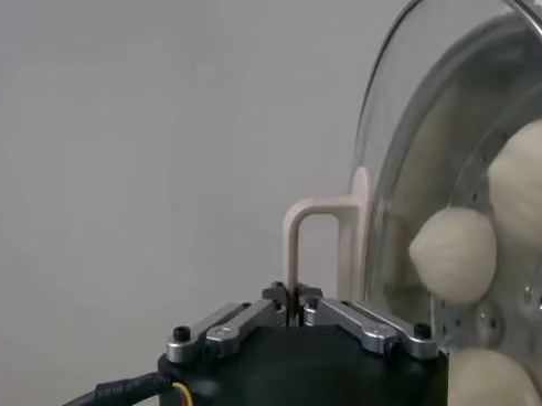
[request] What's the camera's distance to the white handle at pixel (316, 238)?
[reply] It's 55.8 cm away.
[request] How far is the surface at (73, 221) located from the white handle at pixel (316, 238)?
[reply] About 38.0 cm, straight-line.
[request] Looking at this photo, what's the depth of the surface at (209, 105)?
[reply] I'd estimate 52.7 cm.
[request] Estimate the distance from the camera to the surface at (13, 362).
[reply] Around 60.9 cm.
